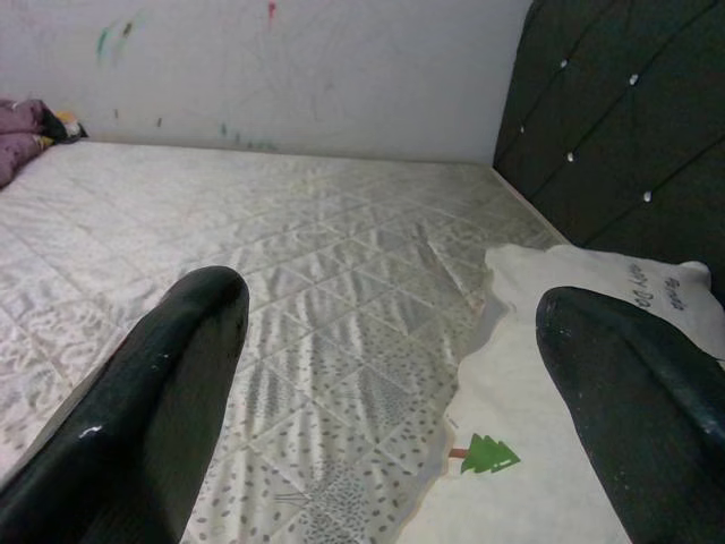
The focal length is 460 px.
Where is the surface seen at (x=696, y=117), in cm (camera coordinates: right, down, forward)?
(49.6, -23.7, 70.6)

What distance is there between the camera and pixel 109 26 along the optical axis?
1.189 m

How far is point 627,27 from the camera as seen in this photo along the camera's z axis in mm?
859

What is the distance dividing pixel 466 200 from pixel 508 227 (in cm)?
16.1

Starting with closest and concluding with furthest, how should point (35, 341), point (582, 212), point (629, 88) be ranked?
point (35, 341) < point (629, 88) < point (582, 212)

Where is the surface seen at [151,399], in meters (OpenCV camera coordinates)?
(-0.029, 0.017, 0.061)

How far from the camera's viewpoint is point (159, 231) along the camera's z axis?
89.1 centimetres

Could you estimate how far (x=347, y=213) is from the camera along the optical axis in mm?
1051

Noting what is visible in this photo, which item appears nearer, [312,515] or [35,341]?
[312,515]

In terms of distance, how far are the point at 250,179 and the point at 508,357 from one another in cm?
88.3

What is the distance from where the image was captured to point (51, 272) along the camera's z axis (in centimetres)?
74.1

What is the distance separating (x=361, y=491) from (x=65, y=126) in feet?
4.209

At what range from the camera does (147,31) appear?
1204 mm

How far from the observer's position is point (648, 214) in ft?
2.608

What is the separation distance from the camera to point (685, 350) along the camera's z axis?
0.226 ft

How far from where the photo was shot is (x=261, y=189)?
3.666 feet

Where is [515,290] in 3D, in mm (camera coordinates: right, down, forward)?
(188, 23, 596)

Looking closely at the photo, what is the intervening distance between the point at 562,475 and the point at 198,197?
3.038ft

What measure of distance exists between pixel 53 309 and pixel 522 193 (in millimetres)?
1071

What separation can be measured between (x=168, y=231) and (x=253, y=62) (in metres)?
0.622

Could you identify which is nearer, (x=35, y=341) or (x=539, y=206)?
(x=35, y=341)

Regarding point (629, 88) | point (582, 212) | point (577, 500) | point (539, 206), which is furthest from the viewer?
point (539, 206)
